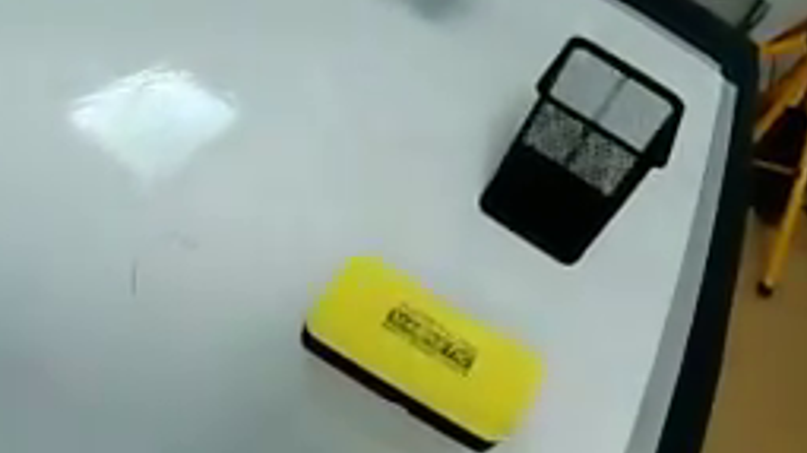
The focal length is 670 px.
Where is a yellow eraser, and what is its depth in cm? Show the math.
Position in the image: (447, 365)
Edge pixels: (321, 295), (524, 412)
Size in the image = sqrt((524 - 321)^2 + (412 - 295)^2) = 234 px
Real size: about 10.7 cm
Depth = focal length * real size / size in the image = 670 * 10.7 / 234 = 30.6 cm
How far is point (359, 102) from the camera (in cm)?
43.5
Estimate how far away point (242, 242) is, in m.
0.341
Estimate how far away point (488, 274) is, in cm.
37.8
